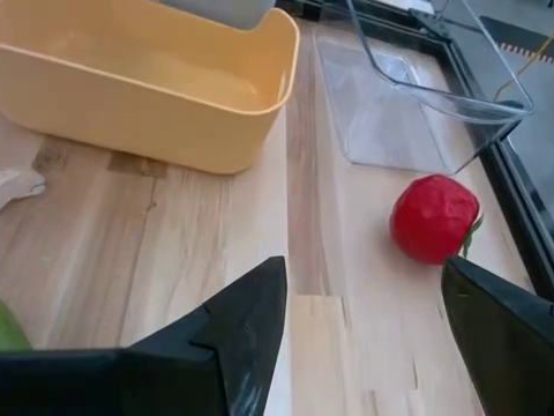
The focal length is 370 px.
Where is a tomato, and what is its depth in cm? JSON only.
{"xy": [435, 217], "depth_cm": 27.1}
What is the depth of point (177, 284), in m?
0.236
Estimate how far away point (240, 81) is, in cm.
35.5
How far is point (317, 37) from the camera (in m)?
0.467
